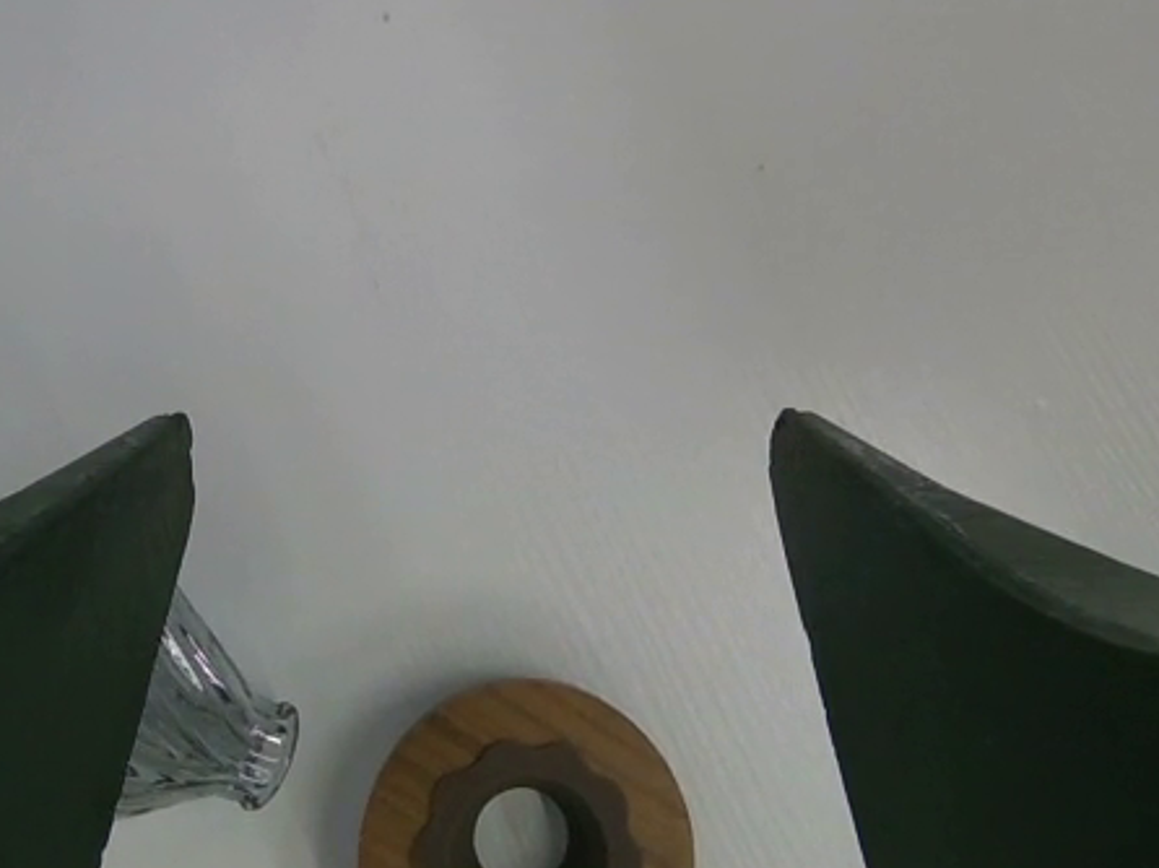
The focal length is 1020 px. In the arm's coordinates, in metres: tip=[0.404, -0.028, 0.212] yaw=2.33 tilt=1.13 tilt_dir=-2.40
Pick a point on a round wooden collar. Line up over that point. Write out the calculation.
Round wooden collar: pixel (510, 734)
Where the gripper would land: (467, 512)
Offset right in the picture ≈ 0.012 m
Offset up in the picture ≈ -0.067 m
Picture right, in the arm's axes = (cos(yaw), sin(yaw)) = (cos(2.33), sin(2.33)) = (-0.688, 0.725)
Picture up, in the arm's axes = (-sin(yaw), cos(yaw)) = (-0.725, -0.688)
Move = offset right × picture right + offset up × picture up = 0.012 × (-0.688, 0.725) + (-0.067) × (-0.725, -0.688) = (0.040, 0.055) m
Target = tip + move = (0.404, -0.028) + (0.040, 0.055) = (0.444, 0.027) m
Length of the move = √(0.040² + 0.055²) = 0.068 m
Lined up to begin with (within 0.02 m)? 0.068 ≥ 0.02, so no
